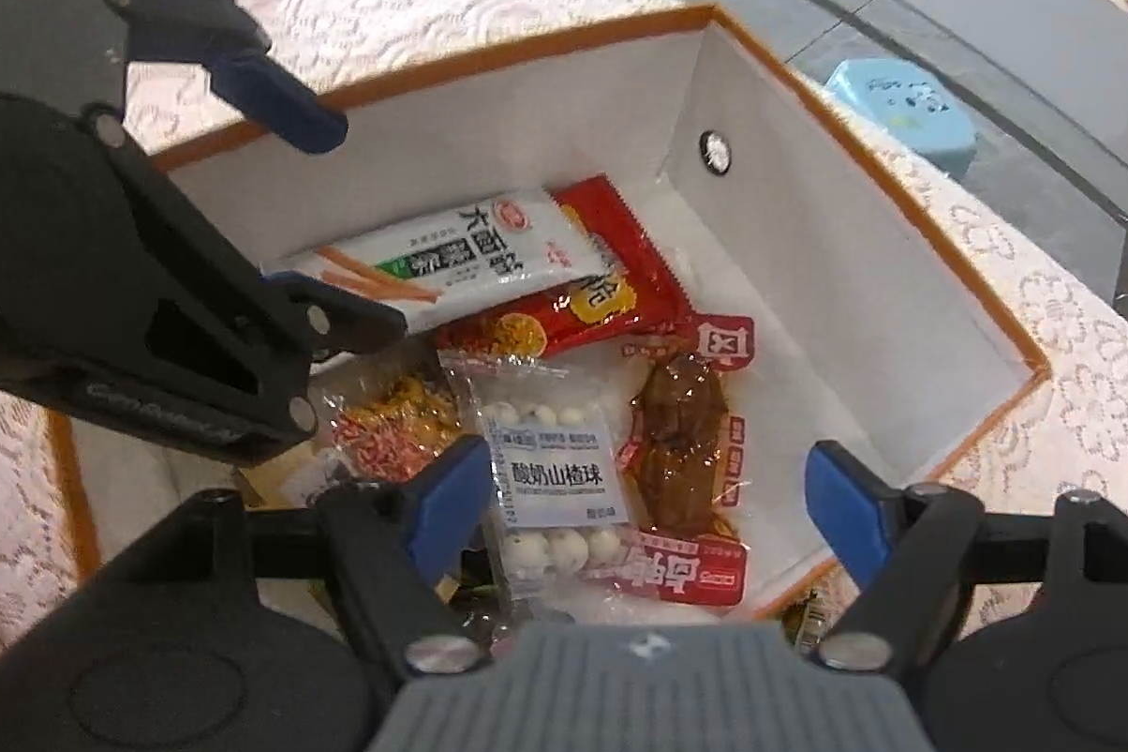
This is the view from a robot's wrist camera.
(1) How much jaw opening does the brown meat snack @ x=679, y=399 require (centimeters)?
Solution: 3.3
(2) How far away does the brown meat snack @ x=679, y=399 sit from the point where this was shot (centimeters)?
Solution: 30.1
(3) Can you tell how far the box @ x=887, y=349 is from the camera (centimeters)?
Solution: 29.2
